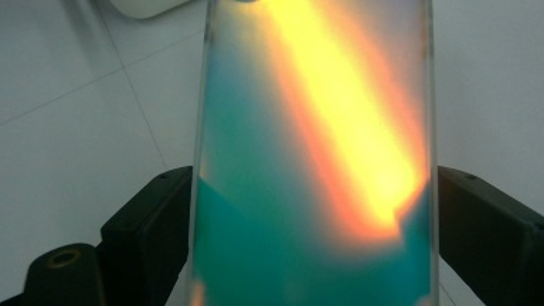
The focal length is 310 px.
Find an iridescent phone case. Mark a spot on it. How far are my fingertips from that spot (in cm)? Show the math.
Where the fingertips would meet: pixel (307, 187), depth ≈ 11.2 cm
Iridescent phone case: pixel (313, 247), depth ≈ 8.0 cm
Ahead = object depth - fingertip depth = 8.0 - 11.2 = -3.2 cm
Right of the fingertips ≈ -0.1 cm
Down from the fingertips ≈ 1.4 cm
Total distance = √(ahead² + right² + down²) = √((-3.2)² + (-0.1)² + 1.4²) = 3.5 cm
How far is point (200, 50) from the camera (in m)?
0.192
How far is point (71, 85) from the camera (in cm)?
18.9
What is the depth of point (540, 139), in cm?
15.9
